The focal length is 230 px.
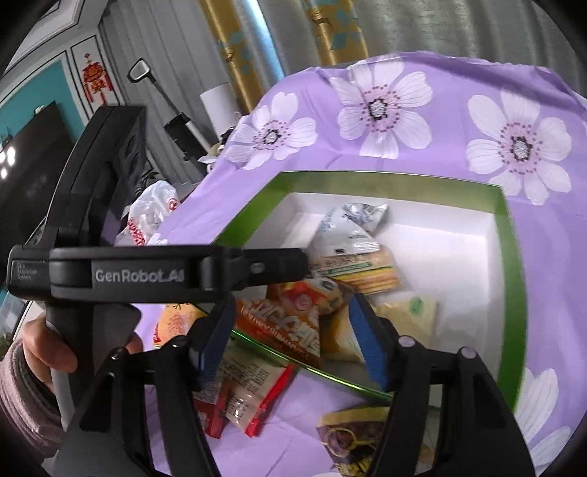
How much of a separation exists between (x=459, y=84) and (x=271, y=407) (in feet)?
1.74

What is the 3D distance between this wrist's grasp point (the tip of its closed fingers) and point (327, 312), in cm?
4.1

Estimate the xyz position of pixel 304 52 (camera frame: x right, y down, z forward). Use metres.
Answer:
(0.042, -0.794, 0.709)

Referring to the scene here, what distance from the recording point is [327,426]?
0.332 ft

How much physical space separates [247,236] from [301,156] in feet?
0.92

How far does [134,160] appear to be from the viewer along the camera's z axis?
0.11 meters

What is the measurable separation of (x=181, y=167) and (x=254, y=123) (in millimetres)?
1542

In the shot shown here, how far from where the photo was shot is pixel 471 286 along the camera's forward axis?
162 millimetres

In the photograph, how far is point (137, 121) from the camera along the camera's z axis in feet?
0.28

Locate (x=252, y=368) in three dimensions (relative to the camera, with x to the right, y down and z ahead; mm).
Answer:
(-36, 110, 168)

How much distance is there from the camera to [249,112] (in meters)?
1.03

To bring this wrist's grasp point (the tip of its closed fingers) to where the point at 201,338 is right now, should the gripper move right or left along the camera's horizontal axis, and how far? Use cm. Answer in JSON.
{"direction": "left", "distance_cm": 3.7}

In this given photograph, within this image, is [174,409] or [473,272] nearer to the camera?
[174,409]

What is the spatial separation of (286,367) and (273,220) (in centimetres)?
18.0

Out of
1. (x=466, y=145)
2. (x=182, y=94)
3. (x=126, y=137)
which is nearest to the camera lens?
(x=126, y=137)

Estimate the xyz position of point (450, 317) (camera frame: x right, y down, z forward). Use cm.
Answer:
(13.5, 6.7, 15.2)

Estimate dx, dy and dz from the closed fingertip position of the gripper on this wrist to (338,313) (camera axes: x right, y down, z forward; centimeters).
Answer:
(3.2, 1.9, 3.3)

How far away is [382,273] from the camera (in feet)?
0.61

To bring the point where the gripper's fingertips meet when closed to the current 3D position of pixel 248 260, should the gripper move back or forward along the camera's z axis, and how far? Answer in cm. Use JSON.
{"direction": "back", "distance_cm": 3.3}

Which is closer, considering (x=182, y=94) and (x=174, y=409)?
(x=174, y=409)

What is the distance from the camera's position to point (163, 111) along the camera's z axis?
135.0 cm

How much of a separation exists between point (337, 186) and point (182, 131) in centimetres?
120.3

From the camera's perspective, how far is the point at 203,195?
471 mm

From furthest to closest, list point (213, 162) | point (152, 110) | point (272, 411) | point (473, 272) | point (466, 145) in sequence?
point (152, 110) → point (213, 162) → point (466, 145) → point (473, 272) → point (272, 411)

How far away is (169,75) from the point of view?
106.3cm
